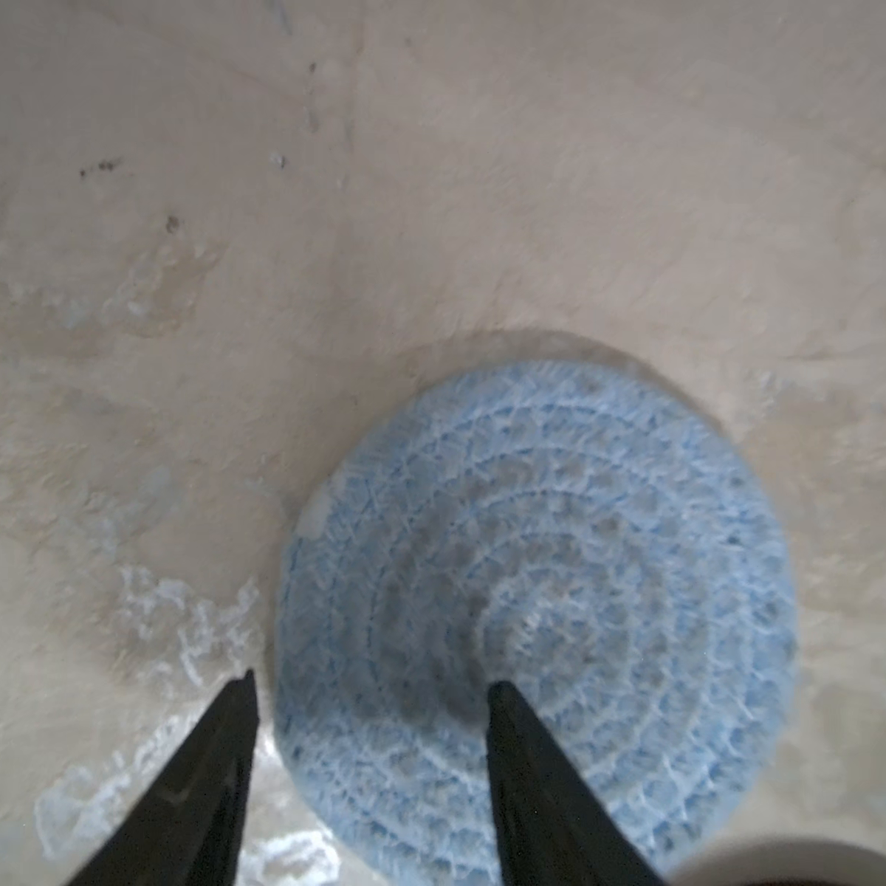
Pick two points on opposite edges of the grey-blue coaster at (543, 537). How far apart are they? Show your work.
Physical size ≈ 10.3 cm
Edges: (277, 623), (794, 623)
Apparent size = 794 − 277 = 517 px
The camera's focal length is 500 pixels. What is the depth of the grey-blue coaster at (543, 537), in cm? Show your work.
Distance from the camera = focal length × physical size ÷ apparent size = 500 × 10.3 ÷ 517 = 10.0 cm
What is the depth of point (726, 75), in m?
0.099
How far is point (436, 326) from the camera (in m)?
0.102
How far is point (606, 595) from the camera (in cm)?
9.8
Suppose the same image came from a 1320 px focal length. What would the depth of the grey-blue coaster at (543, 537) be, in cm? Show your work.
Distance from the camera = focal length × physical size ÷ apparent size = 1320 × 10.3 ÷ 517 = 26.3 cm
